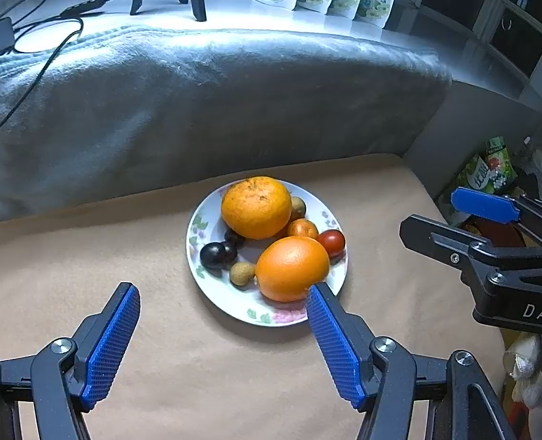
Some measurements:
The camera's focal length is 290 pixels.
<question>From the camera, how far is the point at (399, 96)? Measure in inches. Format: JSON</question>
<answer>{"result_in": 13.7}</answer>
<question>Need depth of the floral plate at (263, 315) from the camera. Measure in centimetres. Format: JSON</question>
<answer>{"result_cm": 26.6}</answer>
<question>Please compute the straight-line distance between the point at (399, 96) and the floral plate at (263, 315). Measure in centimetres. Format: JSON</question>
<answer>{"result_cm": 32.8}</answer>
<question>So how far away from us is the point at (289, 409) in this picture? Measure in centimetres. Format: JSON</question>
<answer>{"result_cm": 24.0}</answer>
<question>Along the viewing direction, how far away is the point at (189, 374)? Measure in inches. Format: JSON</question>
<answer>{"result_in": 9.4}</answer>
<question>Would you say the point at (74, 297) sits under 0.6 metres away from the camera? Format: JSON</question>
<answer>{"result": true}</answer>
